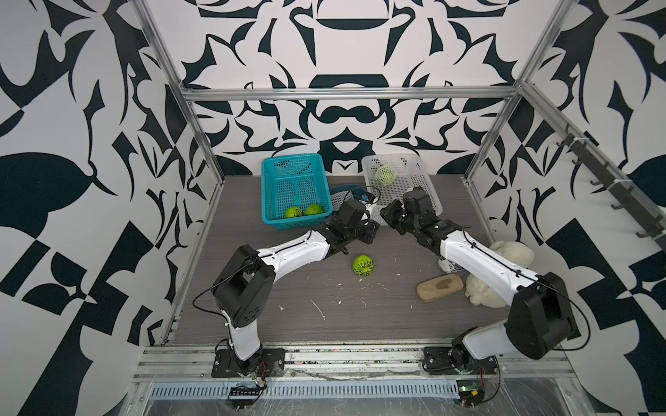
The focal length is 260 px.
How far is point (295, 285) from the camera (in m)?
0.911
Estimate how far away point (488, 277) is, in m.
0.507
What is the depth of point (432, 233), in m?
0.610
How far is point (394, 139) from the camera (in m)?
1.108
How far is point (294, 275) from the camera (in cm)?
92.8
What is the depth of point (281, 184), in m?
1.194
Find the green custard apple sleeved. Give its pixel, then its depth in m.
(385, 175), 1.131 m
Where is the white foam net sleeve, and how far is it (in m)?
(385, 174), 1.128 m
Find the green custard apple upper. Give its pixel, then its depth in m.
(363, 266), 0.880 m
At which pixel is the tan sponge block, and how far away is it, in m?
(427, 289), 0.861 m
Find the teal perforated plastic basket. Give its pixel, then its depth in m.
(288, 181), 1.201 m
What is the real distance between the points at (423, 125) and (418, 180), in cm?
23.0
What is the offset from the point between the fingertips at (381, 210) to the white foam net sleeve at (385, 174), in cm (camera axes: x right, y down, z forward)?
6.3, -14.5, 26.1
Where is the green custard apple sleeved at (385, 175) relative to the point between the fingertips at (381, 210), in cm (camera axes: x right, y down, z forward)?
6.4, -14.1, 26.4
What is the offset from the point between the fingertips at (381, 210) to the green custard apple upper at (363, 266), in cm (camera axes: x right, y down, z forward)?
-6.0, 18.8, 1.3
